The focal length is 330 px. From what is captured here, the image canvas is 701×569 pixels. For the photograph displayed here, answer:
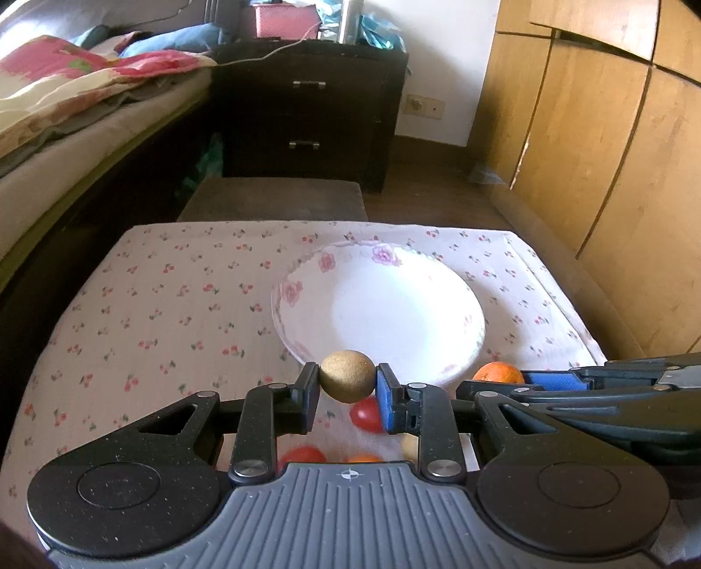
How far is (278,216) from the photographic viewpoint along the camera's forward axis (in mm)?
440

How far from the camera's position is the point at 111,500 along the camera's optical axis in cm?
4.1

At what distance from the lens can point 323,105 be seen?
0.854 meters

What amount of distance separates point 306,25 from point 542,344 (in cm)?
112.8

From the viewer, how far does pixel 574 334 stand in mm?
307

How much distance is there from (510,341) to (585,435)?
264mm

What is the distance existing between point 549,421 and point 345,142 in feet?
3.330

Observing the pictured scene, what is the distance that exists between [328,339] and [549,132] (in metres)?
0.996

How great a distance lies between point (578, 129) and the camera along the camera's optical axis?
0.664m

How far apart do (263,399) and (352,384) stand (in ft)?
0.190

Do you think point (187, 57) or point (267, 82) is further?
point (267, 82)

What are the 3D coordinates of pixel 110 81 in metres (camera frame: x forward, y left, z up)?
(0.319, 0.364, 0.329)

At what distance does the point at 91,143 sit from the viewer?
0.965 feet

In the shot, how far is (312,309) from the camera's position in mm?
297

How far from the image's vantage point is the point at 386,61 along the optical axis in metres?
0.775

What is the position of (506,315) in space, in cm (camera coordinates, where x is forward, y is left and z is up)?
(33.0, -17.2, -2.2)

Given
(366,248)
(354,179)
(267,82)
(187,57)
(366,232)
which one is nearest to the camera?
(366,248)

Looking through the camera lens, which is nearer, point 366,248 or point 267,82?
point 366,248

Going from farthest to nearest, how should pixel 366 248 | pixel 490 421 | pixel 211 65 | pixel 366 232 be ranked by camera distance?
pixel 211 65 > pixel 366 232 > pixel 366 248 > pixel 490 421

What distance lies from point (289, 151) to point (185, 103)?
0.392 metres

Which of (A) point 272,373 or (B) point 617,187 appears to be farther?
(B) point 617,187

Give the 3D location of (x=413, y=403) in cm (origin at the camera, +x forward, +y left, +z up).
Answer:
(10.4, -2.2, -3.6)

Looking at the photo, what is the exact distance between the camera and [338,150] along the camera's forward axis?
0.962 meters
